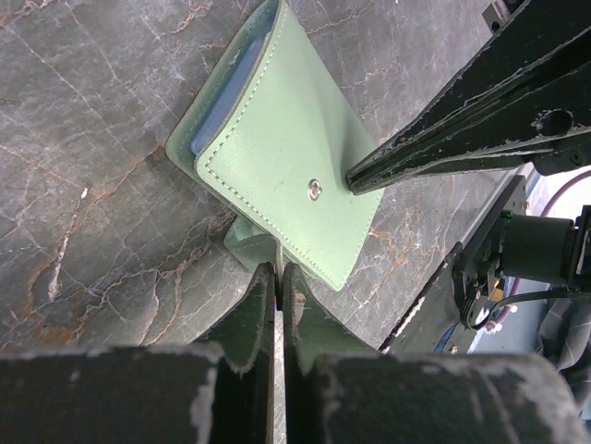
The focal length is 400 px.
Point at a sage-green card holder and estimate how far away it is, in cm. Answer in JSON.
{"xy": [291, 138], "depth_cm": 14.7}
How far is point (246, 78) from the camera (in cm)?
13.6
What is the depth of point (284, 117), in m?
0.143
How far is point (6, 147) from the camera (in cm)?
10.1
